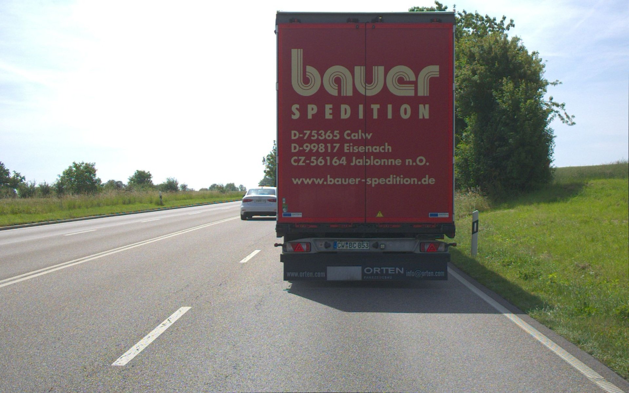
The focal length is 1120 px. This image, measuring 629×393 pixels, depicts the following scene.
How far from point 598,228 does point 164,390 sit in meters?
23.4

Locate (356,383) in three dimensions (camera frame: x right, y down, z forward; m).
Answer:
(0.34, 1.43, 8.47)

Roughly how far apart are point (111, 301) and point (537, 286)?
21.0ft

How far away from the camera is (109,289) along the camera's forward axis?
15832 millimetres

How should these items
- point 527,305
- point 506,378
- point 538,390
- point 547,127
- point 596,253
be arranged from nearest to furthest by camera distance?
point 538,390, point 506,378, point 527,305, point 596,253, point 547,127

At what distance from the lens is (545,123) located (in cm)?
4302

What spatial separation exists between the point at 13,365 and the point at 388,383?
10.5 ft

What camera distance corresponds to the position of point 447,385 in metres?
8.54

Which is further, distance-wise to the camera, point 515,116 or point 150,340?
point 515,116

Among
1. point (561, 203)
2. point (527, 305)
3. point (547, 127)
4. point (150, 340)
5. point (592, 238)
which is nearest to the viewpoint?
point (150, 340)

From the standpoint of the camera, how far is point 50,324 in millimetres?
12035

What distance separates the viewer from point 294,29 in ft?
50.9

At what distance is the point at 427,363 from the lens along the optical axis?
31.2ft

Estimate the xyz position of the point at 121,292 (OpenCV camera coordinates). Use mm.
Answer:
(-2612, 1367, 15362)

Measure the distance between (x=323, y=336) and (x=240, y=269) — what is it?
829 cm

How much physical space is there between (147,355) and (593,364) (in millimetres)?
3847

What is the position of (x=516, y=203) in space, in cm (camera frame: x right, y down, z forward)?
(761, 40, 4189)

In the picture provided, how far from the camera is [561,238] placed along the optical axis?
89.1ft

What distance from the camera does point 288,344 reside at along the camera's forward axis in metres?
10.6

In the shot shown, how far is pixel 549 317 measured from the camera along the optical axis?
12710 mm

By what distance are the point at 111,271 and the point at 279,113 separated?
16.8ft

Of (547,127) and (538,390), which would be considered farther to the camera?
(547,127)

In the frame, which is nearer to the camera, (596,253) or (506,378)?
(506,378)
